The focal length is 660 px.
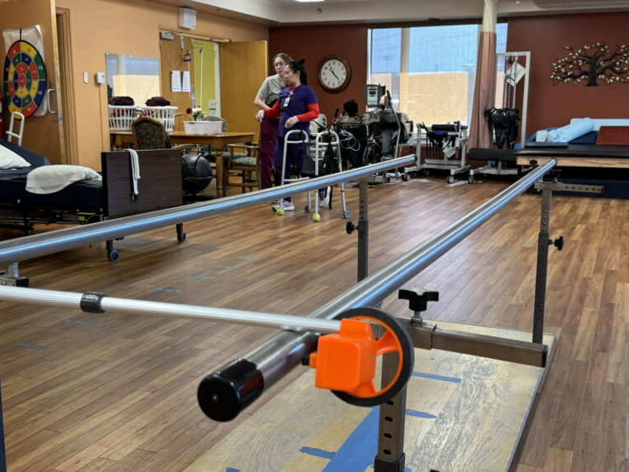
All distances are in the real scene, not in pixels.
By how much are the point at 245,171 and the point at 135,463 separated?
20.2 feet

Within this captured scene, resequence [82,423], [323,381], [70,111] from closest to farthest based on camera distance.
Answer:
1. [323,381]
2. [82,423]
3. [70,111]

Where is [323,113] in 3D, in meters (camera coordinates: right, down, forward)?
(0.15, -2.13, 11.40)

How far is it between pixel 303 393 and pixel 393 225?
12.2 feet

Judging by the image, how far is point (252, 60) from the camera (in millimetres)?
9957

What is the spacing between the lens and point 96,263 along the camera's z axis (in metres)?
4.38

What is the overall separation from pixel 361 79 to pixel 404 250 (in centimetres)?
682

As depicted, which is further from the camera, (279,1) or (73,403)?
(279,1)

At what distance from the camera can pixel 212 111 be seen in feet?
34.5

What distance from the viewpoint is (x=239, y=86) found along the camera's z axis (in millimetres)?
10239

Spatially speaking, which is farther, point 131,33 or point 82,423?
point 131,33

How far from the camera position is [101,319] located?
321cm

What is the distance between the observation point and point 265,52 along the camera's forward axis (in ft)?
31.8

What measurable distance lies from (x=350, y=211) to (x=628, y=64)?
5.43 m

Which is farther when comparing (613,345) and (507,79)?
(507,79)

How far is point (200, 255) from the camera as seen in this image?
469 cm

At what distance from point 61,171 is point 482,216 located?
360 centimetres

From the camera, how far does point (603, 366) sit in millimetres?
2663

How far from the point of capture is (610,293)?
147 inches

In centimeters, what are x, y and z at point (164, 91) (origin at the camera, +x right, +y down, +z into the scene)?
(-207, -199, 905)

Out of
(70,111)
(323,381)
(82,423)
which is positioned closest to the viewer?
(323,381)

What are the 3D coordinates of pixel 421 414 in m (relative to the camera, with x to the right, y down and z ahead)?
(0.35, 0.59, 2.17)

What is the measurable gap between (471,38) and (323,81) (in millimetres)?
2559
